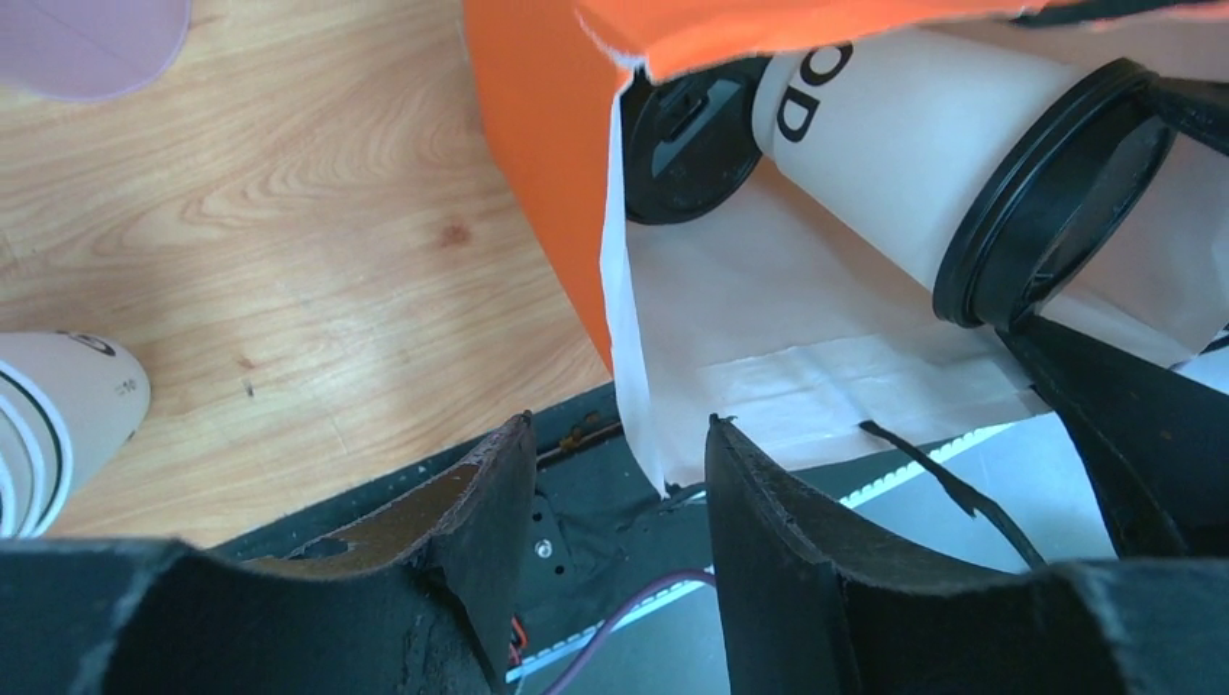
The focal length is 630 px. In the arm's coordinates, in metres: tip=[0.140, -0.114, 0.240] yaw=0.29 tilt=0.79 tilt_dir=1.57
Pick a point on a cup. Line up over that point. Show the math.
Cup: pixel (83, 380)
Spot straight below the gripper: (509, 328)
Gap right in the picture ≈ -0.183 m
Gap up in the picture ≈ -0.012 m
Picture right, in the arm's axes = (cos(yaw), sin(yaw)) = (cos(0.29), sin(0.29)) = (0.958, 0.286)
Picture up, in the arm's axes = (-sin(yaw), cos(yaw)) = (-0.286, 0.958)
Move = gap right × picture right + gap up × picture up = -0.183 × (0.958, 0.286) + (-0.012) × (-0.286, 0.958) = (-0.172, -0.064) m
Target = tip + move = (0.140, -0.114) + (-0.172, -0.064) = (-0.032, -0.178) m
Length of the move = √((-0.172)² + (-0.064)²) = 0.184 m
Lined up to begin with (within 0.02 m)? 0.184 ≥ 0.02, so no
